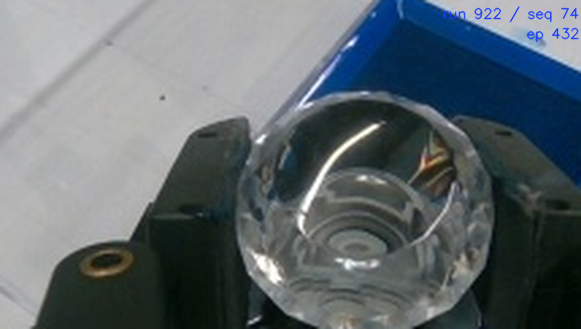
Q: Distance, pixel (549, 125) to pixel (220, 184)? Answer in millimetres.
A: 109 mm
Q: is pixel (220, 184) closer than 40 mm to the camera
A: No
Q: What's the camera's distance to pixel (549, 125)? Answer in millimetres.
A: 157 mm
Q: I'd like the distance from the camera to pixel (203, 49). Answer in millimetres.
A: 196 mm
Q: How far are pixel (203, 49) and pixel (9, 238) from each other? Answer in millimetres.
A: 82 mm
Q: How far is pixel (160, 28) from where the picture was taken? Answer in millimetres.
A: 202 mm
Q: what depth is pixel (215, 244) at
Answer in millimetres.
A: 79 mm
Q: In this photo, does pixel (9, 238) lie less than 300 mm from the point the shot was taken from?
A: Yes
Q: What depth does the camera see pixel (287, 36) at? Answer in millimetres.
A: 197 mm
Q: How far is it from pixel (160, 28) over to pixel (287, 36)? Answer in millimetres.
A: 43 mm
